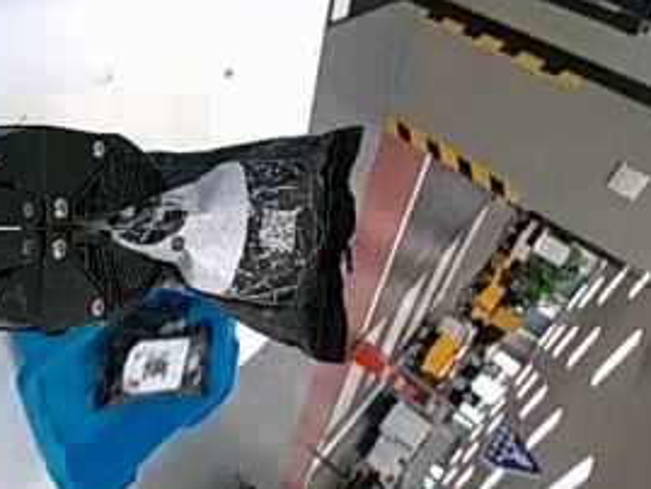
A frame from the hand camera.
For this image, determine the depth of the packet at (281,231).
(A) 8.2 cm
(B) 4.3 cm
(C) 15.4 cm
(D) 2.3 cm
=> (C) 15.4 cm
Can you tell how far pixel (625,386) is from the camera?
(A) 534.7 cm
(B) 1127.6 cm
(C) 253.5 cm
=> (A) 534.7 cm
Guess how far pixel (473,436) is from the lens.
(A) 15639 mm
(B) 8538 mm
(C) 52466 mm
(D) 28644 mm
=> (B) 8538 mm
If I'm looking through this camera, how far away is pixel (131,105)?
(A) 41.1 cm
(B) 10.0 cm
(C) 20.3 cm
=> (A) 41.1 cm
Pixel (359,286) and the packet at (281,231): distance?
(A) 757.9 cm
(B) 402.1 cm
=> (B) 402.1 cm
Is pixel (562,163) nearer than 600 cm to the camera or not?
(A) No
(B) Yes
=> (B) Yes
